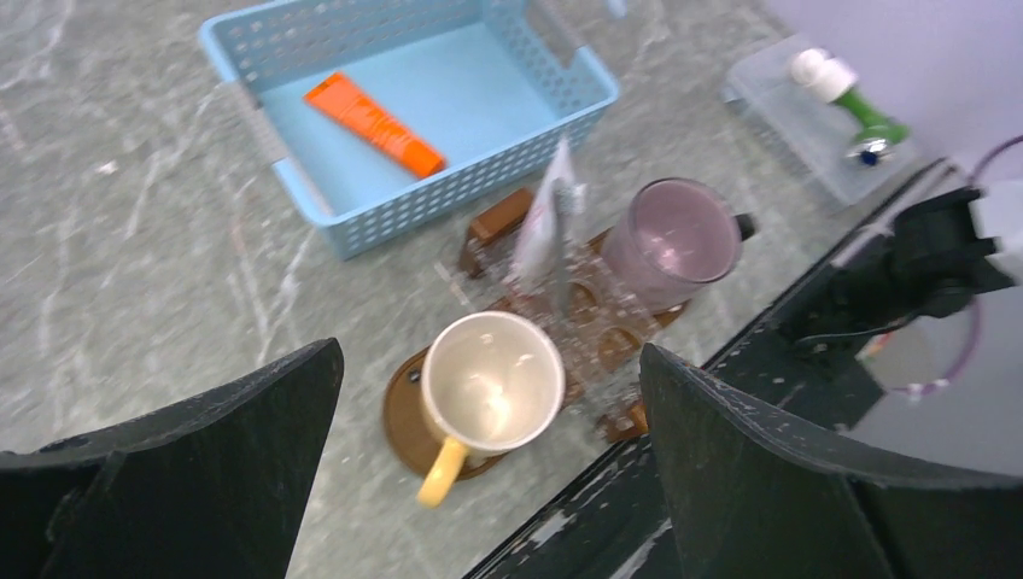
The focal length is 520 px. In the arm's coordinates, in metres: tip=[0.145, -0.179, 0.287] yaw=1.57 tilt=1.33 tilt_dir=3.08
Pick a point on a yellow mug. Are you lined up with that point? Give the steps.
Yellow mug: pixel (491, 385)
Where the gripper would land if lowered straight down: (419, 460)
Gap right in the picture ~ 0.048 m
Gap up in the picture ~ 0.054 m
Picture right, in the arm's axes = (cos(yaw), sin(yaw)) = (cos(1.57), sin(1.57)) = (0.001, 1.000)
Picture up, in the arm's axes = (-sin(yaw), cos(yaw)) = (-1.000, 0.001)
Move = gap right * picture right + gap up * picture up = 0.048 * (0.001, 1.000) + 0.054 * (-1.000, 0.001) = (-0.054, 0.048) m
Goal = tip + move = (0.145, -0.179) + (-0.054, 0.048) = (0.091, -0.131) m
Length of the move = sqrt((-0.054)**2 + 0.048**2) = 0.072 m
Lined up (within 0.02 m)? 0.072 >= 0.02, so no
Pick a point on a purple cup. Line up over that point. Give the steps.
Purple cup: pixel (672, 244)
Where the gripper would land if lowered straight down: (419, 460)
Gap right in the picture ~ 0.206 m
Gap up in the picture ~ 0.188 m
Picture right, in the arm's axes = (cos(yaw), sin(yaw)) = (cos(1.57), sin(1.57)) = (0.001, 1.000)
Picture up, in the arm's axes = (-sin(yaw), cos(yaw)) = (-1.000, 0.001)
Move = gap right * picture right + gap up * picture up = 0.206 * (0.001, 1.000) + 0.188 * (-1.000, 0.001) = (-0.188, 0.206) m
Goal = tip + move = (0.145, -0.179) + (-0.188, 0.206) = (-0.043, 0.027) m
Length of the move = sqrt((-0.188)**2 + 0.206**2) = 0.279 m
Already lined up (within 0.02 m)? 0.279 >= 0.02, so no
